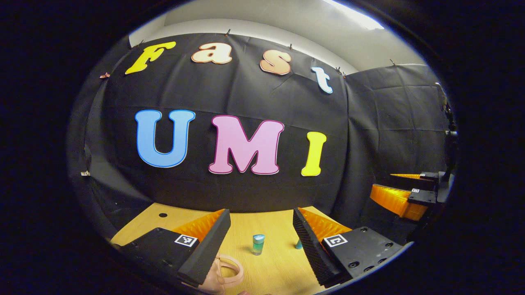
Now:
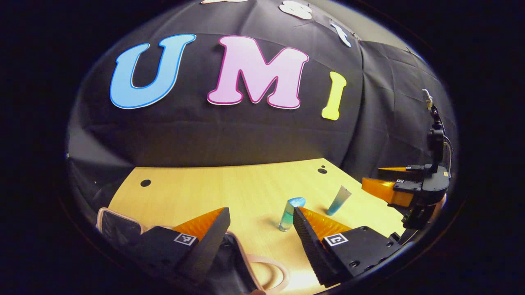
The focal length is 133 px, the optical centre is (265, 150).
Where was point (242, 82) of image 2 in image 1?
[231, 157]
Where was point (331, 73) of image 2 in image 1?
[309, 133]
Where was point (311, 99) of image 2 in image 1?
[289, 163]
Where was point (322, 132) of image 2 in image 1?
[304, 186]
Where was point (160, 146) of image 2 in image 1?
[175, 193]
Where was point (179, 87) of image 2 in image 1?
[188, 157]
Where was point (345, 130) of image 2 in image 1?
[330, 181]
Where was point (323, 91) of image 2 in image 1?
[301, 153]
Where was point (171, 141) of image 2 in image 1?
[184, 192]
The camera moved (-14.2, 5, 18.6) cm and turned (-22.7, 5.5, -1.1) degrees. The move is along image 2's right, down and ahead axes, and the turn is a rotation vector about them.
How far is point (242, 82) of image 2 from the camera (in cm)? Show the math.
Same point in image 1: (231, 157)
Lens distortion: too large to triangulate
Depth ≈ 39.1 cm
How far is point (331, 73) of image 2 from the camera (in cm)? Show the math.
Same point in image 1: (309, 133)
Lens distortion: too large to triangulate
Depth ≈ 48.3 cm
